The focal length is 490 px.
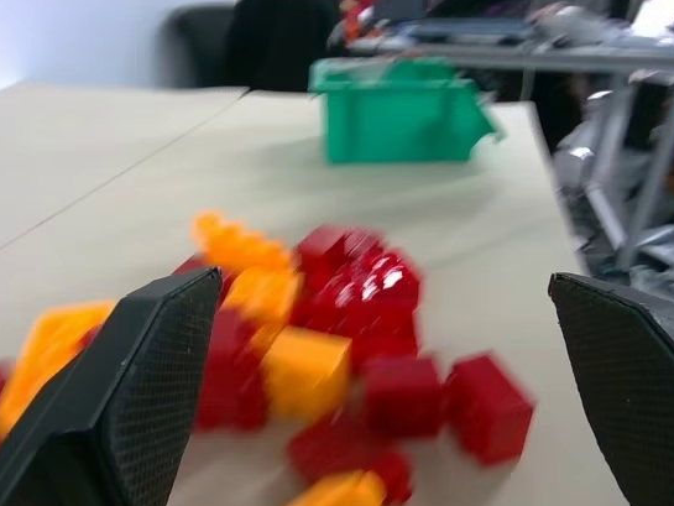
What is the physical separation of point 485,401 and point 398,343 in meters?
0.052

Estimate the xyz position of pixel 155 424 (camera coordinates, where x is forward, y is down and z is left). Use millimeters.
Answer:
(70, 24, 26)

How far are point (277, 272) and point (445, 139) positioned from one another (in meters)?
0.272

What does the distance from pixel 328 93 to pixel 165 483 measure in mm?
398

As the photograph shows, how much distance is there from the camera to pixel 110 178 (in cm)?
45.1

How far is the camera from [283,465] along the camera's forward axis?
0.181 meters

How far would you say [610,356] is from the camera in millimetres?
79

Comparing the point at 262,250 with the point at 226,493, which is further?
the point at 262,250

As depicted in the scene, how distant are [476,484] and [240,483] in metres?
0.085

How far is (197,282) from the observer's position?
0.293ft

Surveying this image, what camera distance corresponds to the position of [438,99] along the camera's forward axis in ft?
1.435

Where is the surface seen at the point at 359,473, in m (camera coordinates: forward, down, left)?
(0.168, 0.076, -0.008)

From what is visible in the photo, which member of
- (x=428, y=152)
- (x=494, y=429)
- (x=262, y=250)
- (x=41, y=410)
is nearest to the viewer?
(x=41, y=410)

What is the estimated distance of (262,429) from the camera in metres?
0.197

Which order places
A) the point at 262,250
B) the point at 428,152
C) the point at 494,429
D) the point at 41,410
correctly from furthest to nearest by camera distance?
the point at 428,152 → the point at 262,250 → the point at 494,429 → the point at 41,410

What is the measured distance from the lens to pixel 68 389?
62mm

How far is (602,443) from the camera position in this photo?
8.1 cm

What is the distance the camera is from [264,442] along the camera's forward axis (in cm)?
19.2

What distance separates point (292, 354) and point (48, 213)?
300 millimetres

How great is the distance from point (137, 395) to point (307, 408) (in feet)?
0.452

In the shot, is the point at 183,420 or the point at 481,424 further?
the point at 481,424

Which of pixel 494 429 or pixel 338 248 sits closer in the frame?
pixel 494 429

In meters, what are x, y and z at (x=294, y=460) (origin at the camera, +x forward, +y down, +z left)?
(0.176, 0.075, 0.015)
